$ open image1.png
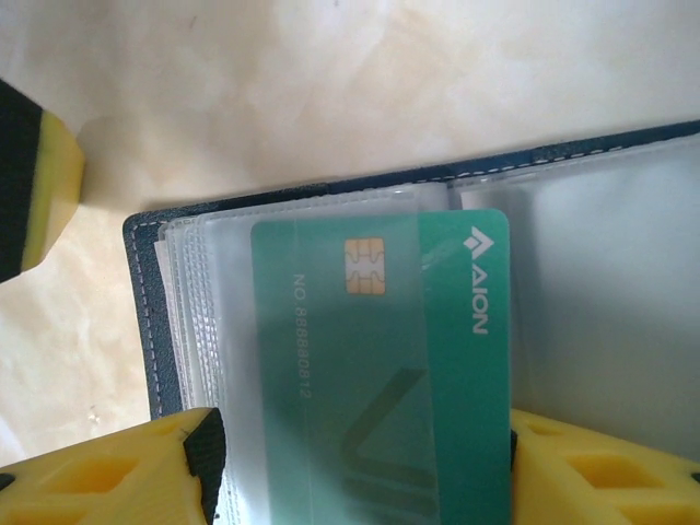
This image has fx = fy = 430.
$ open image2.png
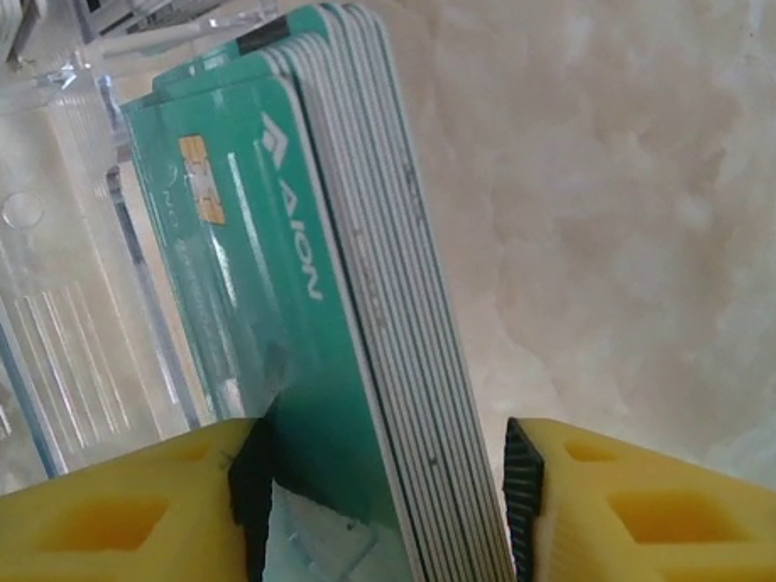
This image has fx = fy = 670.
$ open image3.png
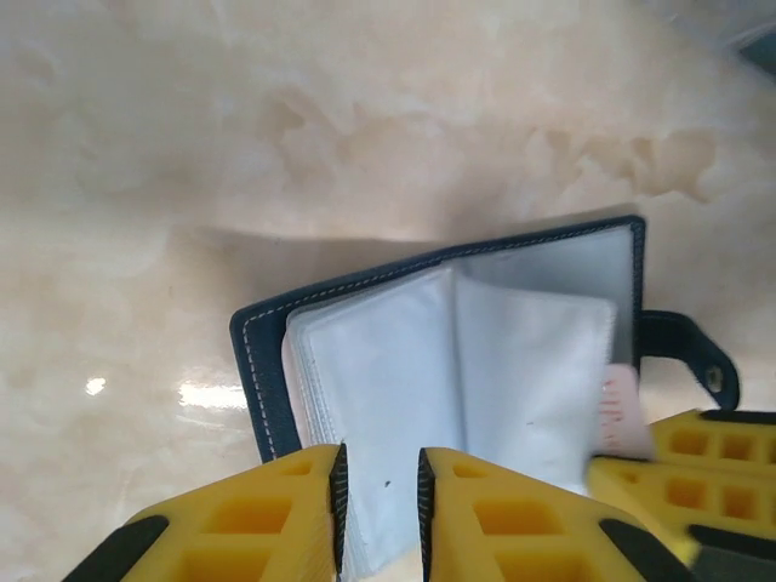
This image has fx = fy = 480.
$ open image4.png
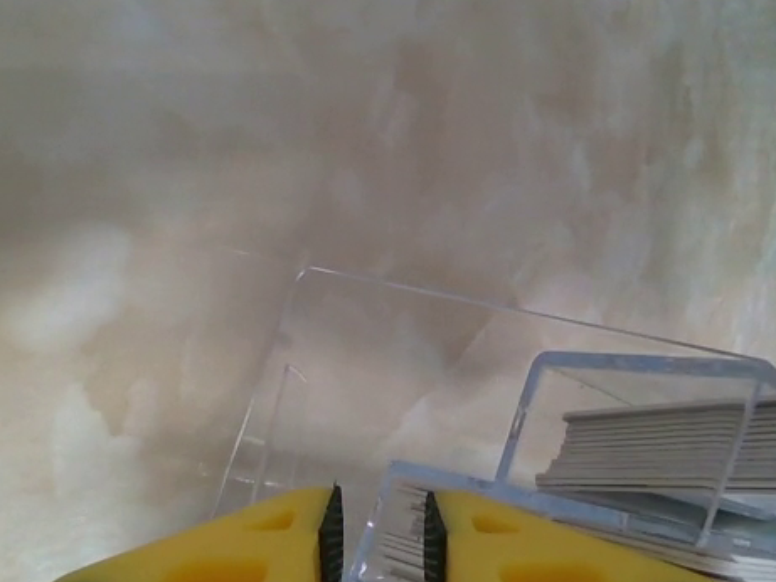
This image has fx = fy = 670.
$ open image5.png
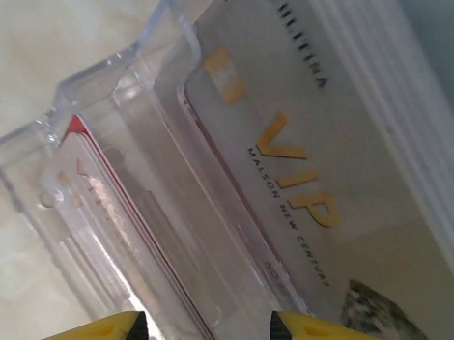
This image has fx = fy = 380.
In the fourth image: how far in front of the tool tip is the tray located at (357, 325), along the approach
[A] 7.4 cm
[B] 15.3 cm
A
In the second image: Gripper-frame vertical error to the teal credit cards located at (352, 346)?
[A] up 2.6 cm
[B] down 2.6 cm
A
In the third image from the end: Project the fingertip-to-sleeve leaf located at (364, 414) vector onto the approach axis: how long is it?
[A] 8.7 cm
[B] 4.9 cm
B
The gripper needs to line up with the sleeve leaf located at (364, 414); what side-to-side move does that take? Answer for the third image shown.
left 0.6 cm
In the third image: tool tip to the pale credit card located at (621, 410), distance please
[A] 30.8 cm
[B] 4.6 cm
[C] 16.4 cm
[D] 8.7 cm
D
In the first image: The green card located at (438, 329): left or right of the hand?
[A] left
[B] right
B
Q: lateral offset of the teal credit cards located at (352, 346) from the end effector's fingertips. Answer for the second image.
left 0.4 cm
